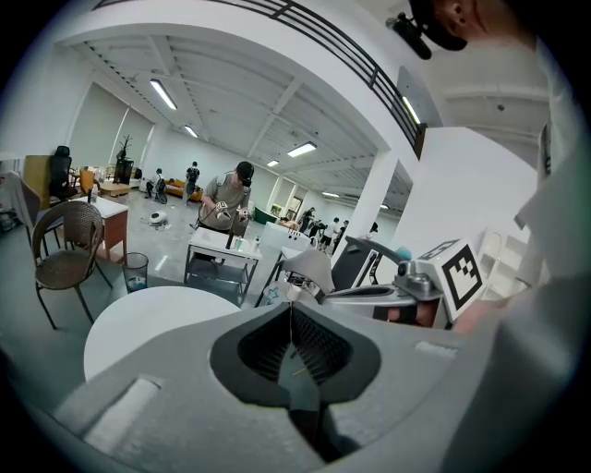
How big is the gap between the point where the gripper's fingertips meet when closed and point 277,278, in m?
1.165

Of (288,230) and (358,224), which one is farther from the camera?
(288,230)

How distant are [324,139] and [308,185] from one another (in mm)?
2357

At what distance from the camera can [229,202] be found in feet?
5.008

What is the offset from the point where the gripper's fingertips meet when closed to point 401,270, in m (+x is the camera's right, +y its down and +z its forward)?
(0.142, -0.004, 0.050)

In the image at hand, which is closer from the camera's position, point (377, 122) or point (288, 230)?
point (377, 122)

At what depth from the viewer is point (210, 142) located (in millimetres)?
4248

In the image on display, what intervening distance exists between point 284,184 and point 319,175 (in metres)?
1.255

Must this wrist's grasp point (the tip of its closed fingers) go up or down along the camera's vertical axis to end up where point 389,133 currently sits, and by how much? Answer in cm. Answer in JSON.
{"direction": "up", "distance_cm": 144.2}

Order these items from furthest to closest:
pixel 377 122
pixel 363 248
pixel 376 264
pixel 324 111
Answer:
pixel 324 111
pixel 377 122
pixel 363 248
pixel 376 264

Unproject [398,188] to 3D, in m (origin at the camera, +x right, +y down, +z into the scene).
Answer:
(2.827, -1.209, 3.092)

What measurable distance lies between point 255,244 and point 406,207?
2.550 m

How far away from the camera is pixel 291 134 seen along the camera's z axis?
217.1 cm

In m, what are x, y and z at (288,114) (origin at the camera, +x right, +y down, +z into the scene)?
(-0.066, -2.173, 2.057)

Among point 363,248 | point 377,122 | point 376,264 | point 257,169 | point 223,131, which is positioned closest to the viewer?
point 376,264

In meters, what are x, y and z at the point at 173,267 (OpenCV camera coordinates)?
(-1.688, 0.472, 1.597)

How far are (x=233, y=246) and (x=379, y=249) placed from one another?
4.474ft

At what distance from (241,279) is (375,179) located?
216.9 centimetres

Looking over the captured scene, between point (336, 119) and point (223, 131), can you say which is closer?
point (336, 119)

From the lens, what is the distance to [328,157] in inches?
132.84

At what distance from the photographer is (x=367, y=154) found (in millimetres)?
2371

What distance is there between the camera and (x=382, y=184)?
1669 mm

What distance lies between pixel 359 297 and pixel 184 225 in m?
3.832

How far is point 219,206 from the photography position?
4.369 feet

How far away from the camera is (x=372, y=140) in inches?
61.79

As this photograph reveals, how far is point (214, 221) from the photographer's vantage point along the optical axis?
1565mm

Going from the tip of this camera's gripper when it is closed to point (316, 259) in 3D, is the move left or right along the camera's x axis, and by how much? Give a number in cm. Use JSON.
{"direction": "right", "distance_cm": 21.5}
